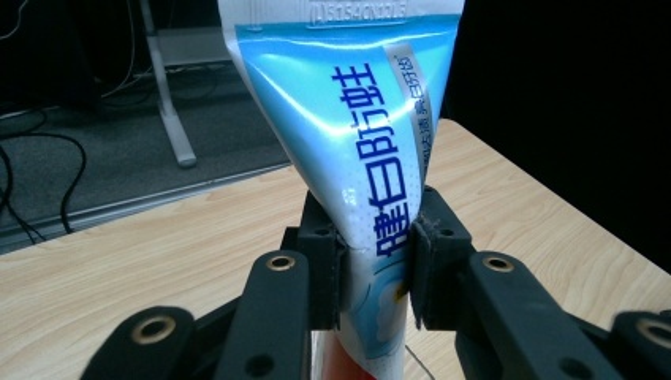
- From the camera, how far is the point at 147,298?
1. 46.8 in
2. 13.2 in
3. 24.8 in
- 2.
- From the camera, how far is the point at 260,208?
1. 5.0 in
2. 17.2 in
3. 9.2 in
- 2.
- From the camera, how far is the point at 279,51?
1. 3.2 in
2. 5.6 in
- 1.
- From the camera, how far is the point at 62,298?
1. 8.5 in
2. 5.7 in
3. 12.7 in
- 3.
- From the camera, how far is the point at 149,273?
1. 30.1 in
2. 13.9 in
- 2.
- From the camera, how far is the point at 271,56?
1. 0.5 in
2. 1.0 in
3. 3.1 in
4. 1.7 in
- 3.
